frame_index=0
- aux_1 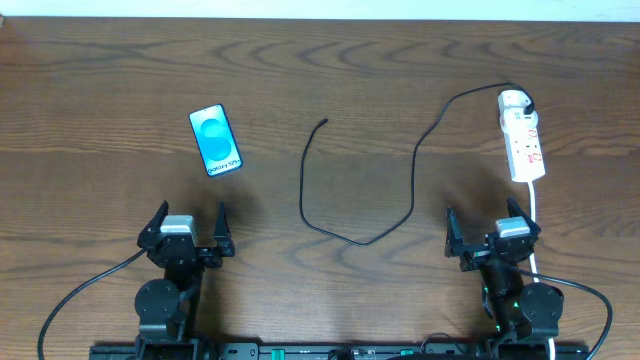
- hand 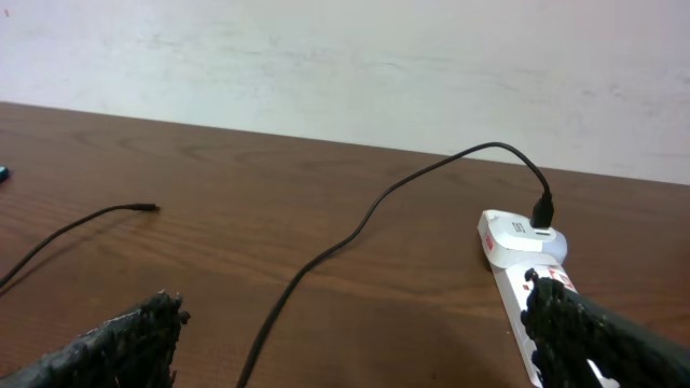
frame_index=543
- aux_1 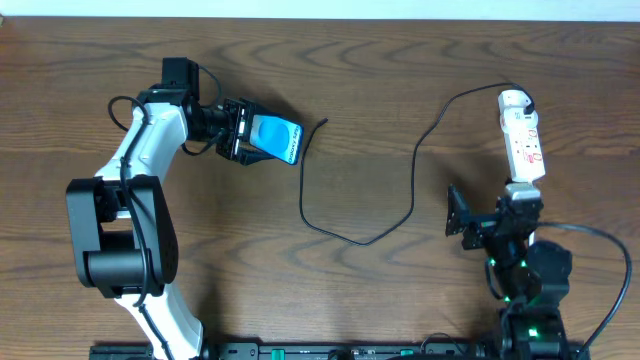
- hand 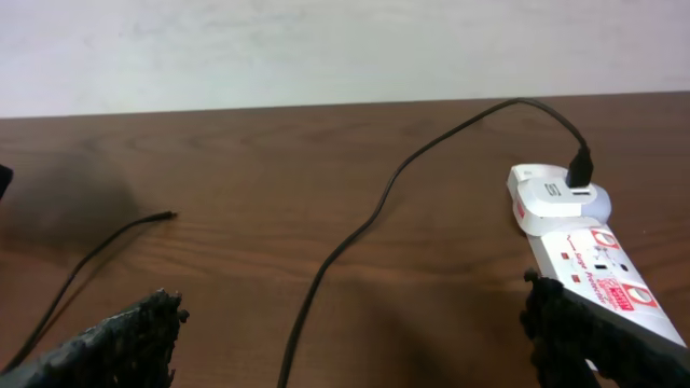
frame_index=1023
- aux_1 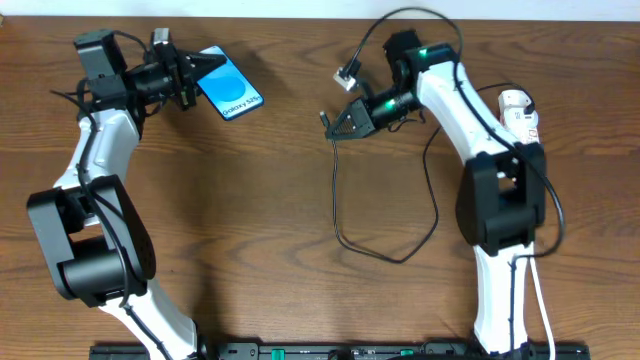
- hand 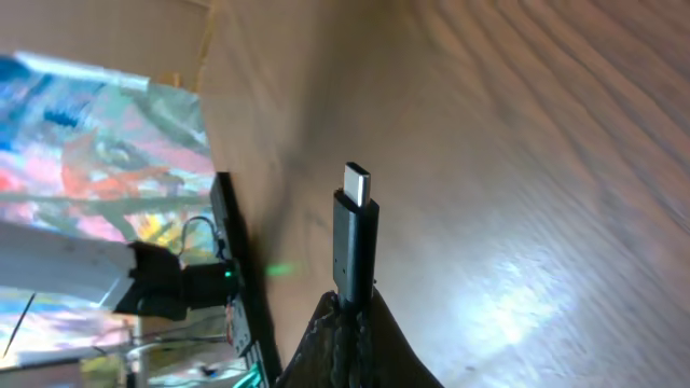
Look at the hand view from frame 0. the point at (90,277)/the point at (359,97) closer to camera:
the point at (90,277)
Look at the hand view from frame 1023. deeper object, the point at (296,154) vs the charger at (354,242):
the point at (296,154)
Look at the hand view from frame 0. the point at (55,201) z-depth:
16.5 inches
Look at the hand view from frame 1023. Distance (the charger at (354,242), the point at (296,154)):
13.8 inches
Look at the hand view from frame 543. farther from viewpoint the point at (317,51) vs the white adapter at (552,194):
the point at (317,51)
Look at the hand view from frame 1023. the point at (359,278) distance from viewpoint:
3.2 inches
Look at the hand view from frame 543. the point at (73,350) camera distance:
2.6 inches
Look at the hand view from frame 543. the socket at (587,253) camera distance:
10.9 inches
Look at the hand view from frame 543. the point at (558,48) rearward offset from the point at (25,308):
6.2 inches
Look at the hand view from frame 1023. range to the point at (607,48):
6.7 inches
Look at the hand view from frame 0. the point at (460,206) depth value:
18.1 inches
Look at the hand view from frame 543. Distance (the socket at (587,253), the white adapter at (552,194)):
2.1 inches
